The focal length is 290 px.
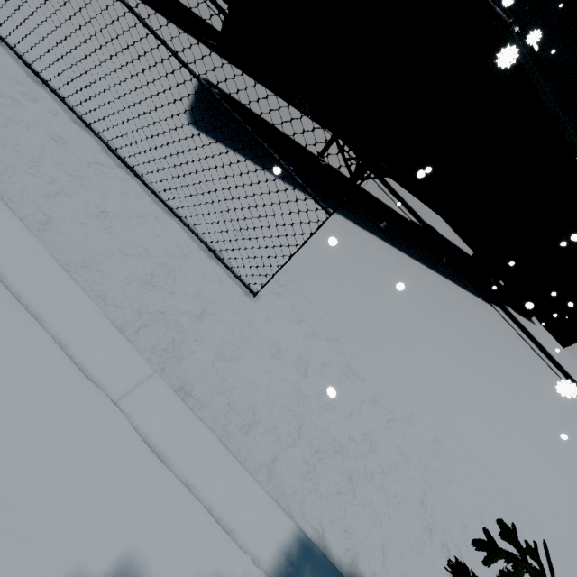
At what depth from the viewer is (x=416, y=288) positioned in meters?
7.34

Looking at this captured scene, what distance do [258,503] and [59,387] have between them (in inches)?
61.5

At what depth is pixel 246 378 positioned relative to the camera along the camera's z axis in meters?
2.81

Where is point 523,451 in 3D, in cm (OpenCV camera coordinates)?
(465, 322, 571)

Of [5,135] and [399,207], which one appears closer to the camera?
[5,135]

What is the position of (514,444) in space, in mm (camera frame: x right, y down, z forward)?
(4431, 3051, 5660)

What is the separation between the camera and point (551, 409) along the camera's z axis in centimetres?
819

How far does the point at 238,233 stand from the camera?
13.3 feet

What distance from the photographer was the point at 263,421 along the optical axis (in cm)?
266

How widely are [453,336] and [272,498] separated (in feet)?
20.6

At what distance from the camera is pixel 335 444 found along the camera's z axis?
301 cm

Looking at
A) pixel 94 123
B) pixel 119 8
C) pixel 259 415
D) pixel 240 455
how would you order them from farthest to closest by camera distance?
pixel 119 8 > pixel 94 123 > pixel 259 415 > pixel 240 455

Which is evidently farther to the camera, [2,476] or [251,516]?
[251,516]

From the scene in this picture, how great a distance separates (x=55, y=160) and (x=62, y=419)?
2614mm

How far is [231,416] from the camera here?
2508mm

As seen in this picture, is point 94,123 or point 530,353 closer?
point 94,123

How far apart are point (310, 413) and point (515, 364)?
8600 mm

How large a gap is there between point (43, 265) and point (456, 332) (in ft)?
26.2

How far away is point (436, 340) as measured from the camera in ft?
20.5

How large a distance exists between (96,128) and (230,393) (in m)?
3.59

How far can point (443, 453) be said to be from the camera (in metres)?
4.00

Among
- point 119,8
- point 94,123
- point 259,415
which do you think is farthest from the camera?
point 119,8

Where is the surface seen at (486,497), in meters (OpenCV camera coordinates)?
(2.78, 2.93, 4.05)
